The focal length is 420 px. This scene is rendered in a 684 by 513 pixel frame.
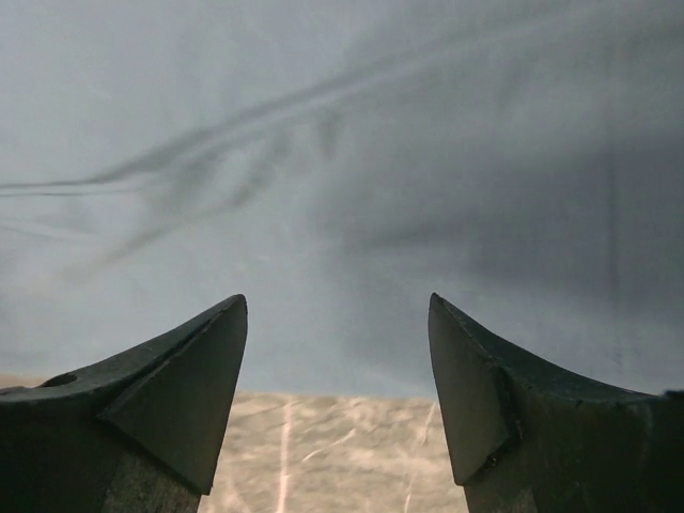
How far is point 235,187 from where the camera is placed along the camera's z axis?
186mm

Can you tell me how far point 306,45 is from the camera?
0.15 metres

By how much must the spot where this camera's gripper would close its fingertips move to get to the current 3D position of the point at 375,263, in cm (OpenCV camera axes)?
(1.6, -1.5, 3.3)

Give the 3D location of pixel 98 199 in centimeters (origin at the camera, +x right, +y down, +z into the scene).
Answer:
(-12.7, -2.8, 21.1)

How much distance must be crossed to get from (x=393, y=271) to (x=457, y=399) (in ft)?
0.27

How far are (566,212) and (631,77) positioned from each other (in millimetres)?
47

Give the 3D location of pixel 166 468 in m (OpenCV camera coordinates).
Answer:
(-0.037, 0.043, 0.085)

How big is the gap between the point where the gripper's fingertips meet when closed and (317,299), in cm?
4.9

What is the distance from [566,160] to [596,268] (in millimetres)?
43

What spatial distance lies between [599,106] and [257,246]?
14.5 centimetres

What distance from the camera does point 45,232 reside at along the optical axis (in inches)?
9.10

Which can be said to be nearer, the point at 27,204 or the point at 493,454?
the point at 493,454

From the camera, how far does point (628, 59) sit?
13.0 cm

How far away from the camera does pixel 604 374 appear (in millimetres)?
172

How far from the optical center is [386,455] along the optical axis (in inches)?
8.85

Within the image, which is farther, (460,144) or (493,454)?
(460,144)

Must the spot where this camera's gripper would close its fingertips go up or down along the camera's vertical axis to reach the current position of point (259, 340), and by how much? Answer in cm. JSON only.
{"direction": "down", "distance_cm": 2.6}

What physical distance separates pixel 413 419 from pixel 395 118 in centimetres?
14.4

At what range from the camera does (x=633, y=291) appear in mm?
156

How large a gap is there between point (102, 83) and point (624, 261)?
8.95 inches

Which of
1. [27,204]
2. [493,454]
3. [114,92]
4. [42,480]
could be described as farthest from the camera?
[27,204]

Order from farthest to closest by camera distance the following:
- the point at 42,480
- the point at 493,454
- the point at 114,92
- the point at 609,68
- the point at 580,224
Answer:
the point at 114,92, the point at 580,224, the point at 609,68, the point at 493,454, the point at 42,480

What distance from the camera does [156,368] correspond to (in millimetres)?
83

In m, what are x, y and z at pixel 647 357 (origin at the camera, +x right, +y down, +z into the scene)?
(0.118, 0.041, 0.165)

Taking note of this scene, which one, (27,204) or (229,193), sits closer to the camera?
(229,193)

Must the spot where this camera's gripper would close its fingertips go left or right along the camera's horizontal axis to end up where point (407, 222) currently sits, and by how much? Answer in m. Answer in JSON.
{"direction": "right", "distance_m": 0.028}

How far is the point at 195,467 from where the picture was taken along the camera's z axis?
0.10 meters
